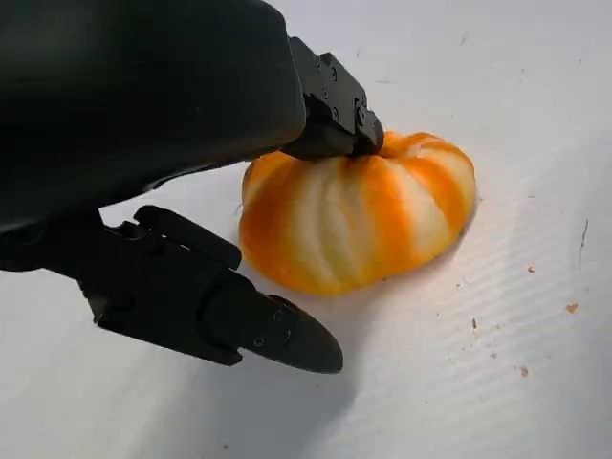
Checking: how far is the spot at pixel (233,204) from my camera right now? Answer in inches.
9.7
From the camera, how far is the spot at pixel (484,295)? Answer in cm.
15.6
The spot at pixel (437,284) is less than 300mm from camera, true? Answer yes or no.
Yes
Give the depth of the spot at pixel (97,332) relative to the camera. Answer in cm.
21.3
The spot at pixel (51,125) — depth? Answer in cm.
5.3
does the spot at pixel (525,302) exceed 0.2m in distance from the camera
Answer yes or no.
No
